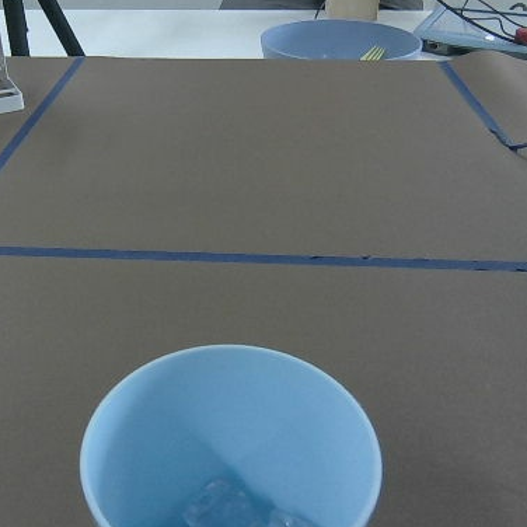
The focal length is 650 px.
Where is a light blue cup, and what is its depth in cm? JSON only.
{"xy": [251, 414], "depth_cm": 21.3}
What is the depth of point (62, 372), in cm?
31.5
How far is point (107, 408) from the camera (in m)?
0.183
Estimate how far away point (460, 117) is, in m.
0.576
